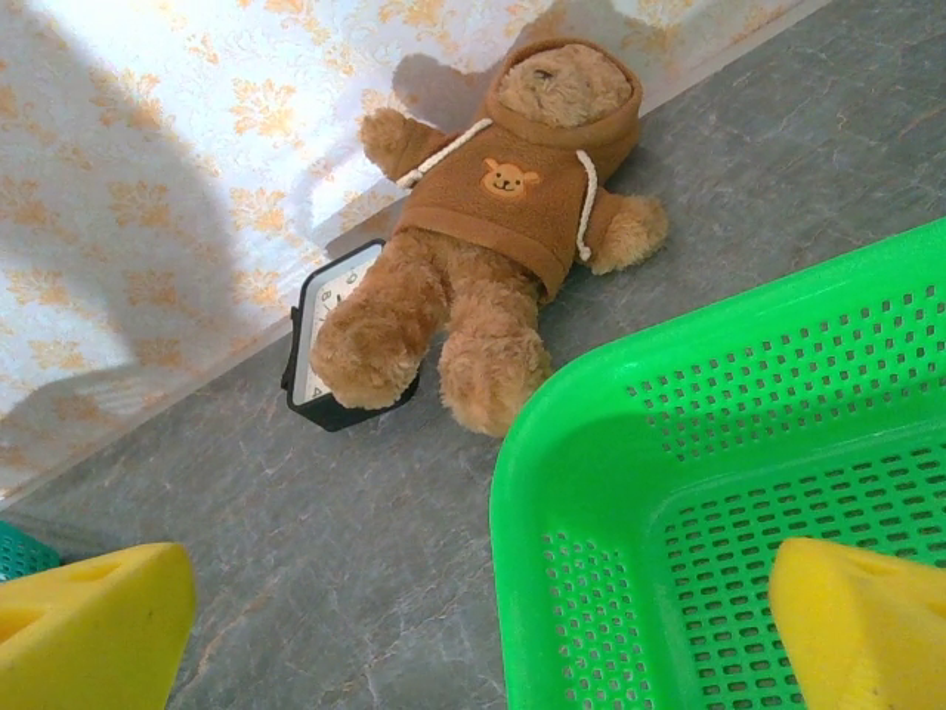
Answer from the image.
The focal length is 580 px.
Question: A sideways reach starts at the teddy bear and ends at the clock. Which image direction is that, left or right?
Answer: left

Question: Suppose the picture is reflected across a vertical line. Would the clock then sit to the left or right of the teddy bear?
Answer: right

